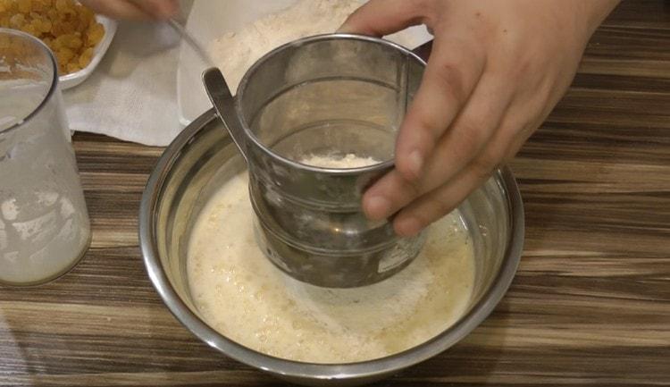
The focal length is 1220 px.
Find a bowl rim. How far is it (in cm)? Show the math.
Position in the image: (302, 366)
Opposite edges: (144, 256), (489, 313)
Apparent size = √((489 - 144)² + (313 - 256)²) = 350 px
Actual size ≈ 22.0 cm
Distance from the camera = focal length × actual size / apparent size = 1220 × 22.0 / 350 = 76.7 cm
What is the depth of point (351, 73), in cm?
84.3
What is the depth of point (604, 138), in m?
0.979
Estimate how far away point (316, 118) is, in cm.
88.6
